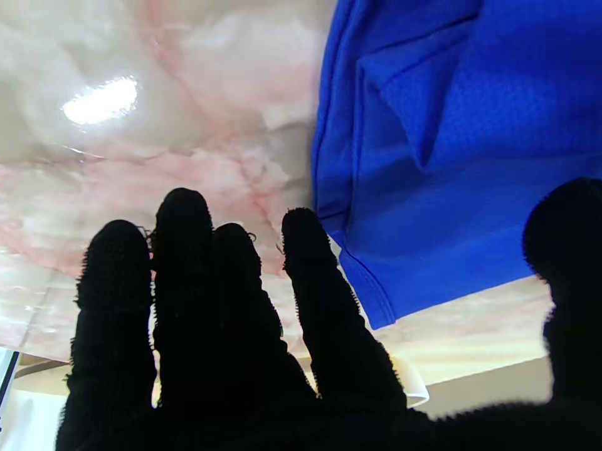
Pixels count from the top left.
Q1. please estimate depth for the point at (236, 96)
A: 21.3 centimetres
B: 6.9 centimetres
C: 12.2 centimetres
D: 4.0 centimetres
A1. C

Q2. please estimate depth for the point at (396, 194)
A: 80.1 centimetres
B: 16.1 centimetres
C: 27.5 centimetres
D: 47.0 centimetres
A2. B

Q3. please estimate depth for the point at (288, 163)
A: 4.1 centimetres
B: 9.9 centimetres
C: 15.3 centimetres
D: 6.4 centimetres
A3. C

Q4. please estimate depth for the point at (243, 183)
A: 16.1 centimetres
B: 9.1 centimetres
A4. A

